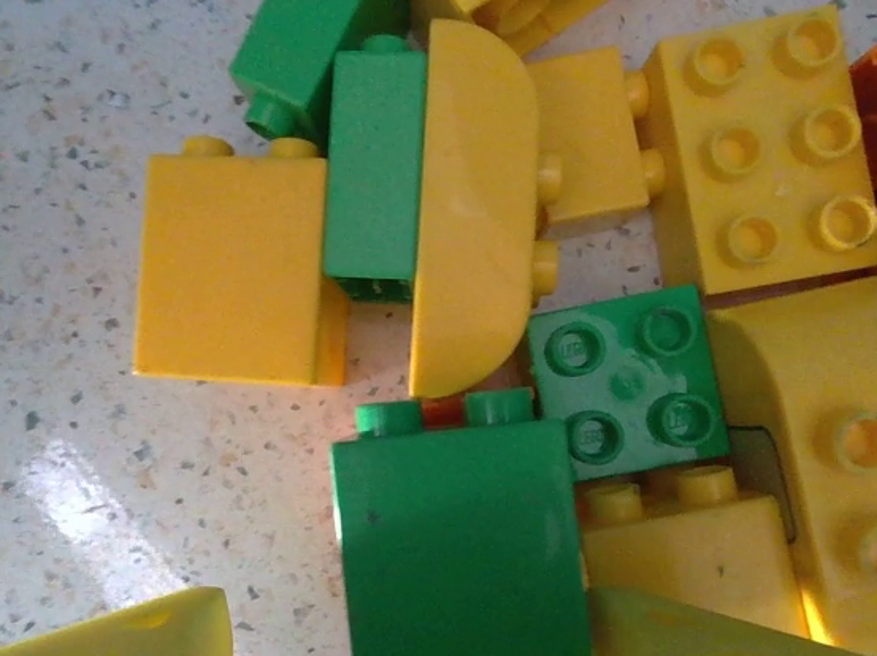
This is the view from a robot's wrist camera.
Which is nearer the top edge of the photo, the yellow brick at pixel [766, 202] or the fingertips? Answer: the yellow brick at pixel [766, 202]
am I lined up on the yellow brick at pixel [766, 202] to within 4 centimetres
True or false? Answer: false
